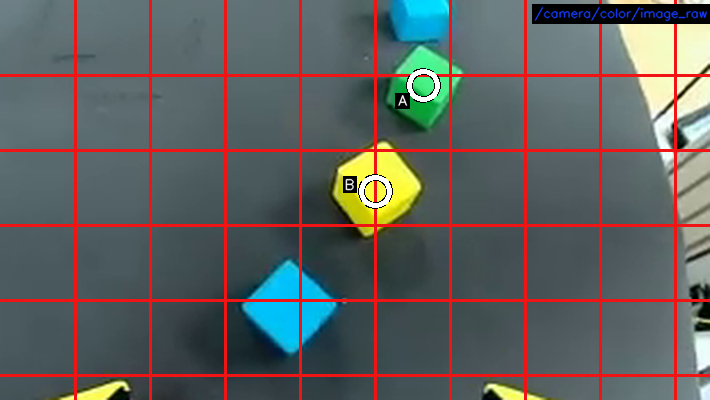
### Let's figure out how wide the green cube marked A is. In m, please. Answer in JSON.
{"value_m": 0.035}

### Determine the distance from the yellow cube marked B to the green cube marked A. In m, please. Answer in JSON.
{"value_m": 0.071}

